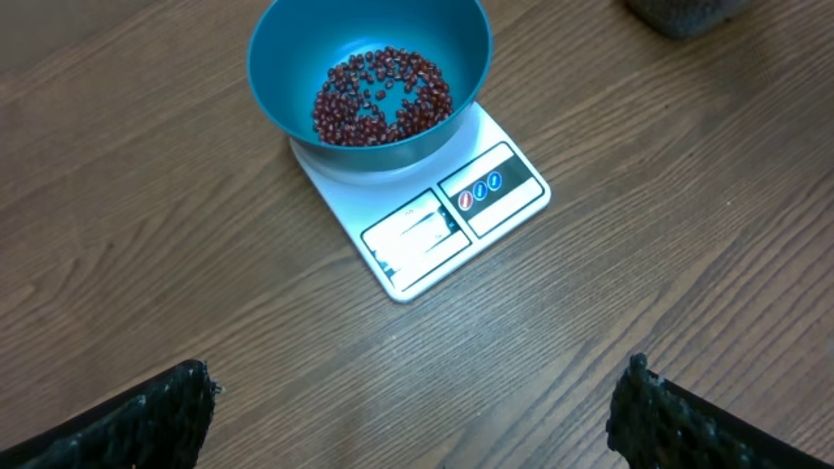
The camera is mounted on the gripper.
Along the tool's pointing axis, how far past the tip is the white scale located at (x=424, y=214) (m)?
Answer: 0.231 m
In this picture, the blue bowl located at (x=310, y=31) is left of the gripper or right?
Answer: left
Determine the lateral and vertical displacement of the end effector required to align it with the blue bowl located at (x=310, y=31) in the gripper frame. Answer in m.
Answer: left 0.086 m, then up 0.070 m
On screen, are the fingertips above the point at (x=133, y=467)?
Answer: yep
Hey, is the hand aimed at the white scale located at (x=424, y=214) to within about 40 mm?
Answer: nope
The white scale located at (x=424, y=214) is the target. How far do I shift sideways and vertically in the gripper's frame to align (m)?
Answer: right 0.005 m, then down 0.058 m
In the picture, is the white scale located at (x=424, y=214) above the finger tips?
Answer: yep
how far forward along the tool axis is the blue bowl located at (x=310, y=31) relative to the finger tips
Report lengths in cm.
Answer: 30.1 cm
